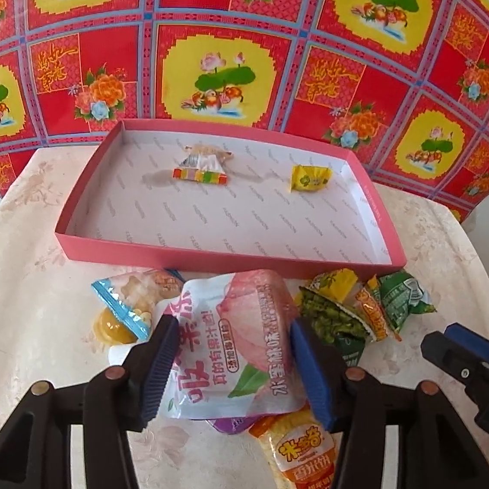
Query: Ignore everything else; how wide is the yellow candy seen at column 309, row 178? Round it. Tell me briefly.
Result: Just about 0.03 m.
